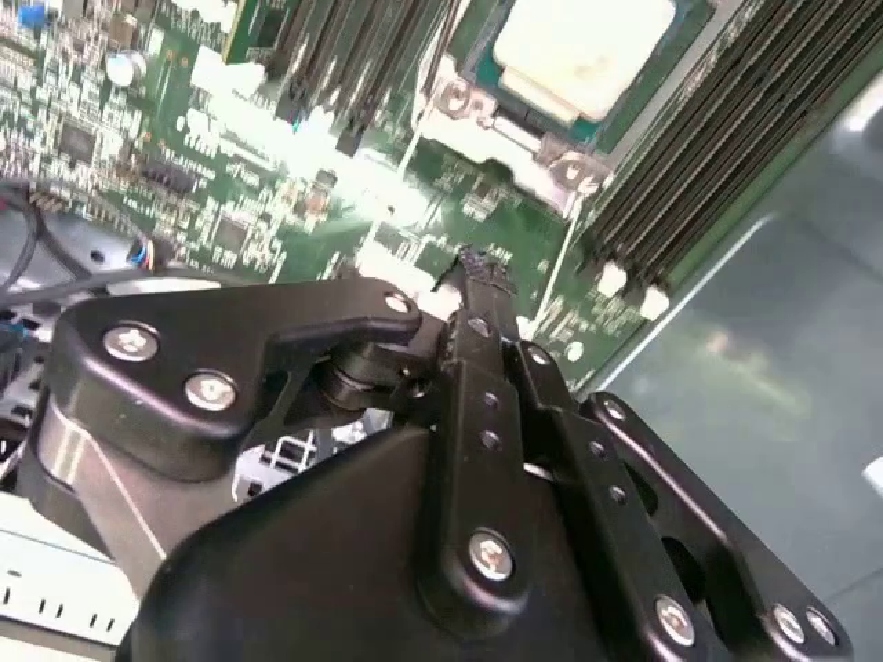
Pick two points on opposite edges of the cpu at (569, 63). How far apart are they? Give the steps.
Real size ~ 4.5 cm
Edges: (495, 63), (645, 63)
Size in the image = 645 - 495 = 150 px
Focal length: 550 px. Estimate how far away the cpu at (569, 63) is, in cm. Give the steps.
Distance = focal length * real size / size in the image = 550 * 4.5 / 150 = 16.5 cm
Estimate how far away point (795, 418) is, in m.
0.249
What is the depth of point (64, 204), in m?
0.202
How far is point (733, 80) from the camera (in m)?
0.174
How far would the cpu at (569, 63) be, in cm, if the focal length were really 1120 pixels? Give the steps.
Distance = focal length * real size / size in the image = 1120 * 4.5 / 150 = 33.6 cm
